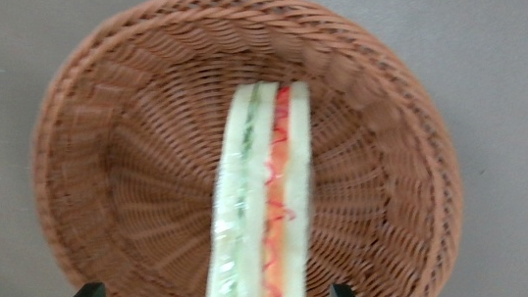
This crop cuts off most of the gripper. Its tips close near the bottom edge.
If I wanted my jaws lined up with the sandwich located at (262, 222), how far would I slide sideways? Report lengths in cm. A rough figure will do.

2 right

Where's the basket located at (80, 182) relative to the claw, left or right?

left

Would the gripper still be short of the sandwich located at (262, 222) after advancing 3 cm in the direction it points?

yes

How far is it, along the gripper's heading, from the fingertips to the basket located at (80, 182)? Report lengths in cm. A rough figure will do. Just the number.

14

